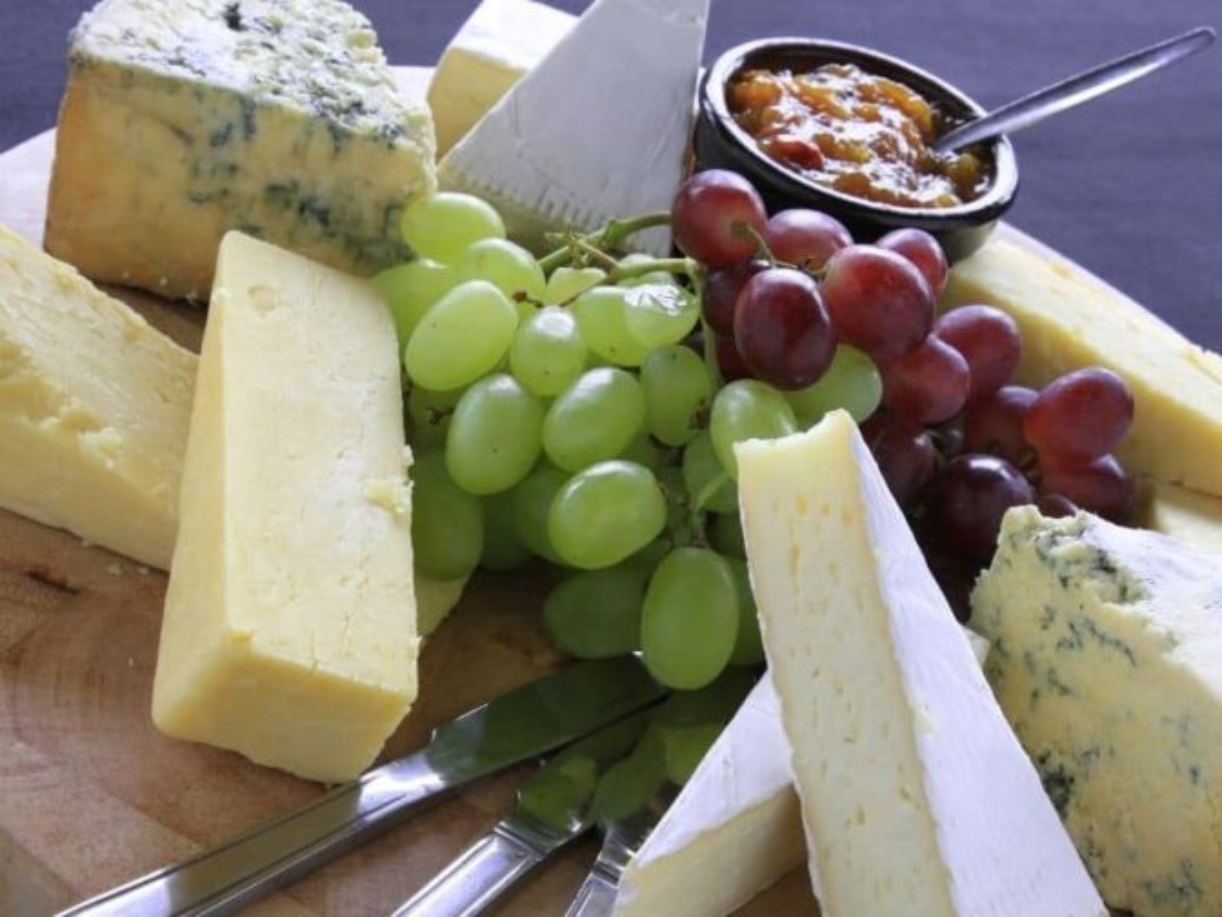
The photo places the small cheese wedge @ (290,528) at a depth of 0.406 m.
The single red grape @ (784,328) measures 0.022 m across.
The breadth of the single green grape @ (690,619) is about 0.017 m.
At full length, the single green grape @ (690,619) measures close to 0.025 m.
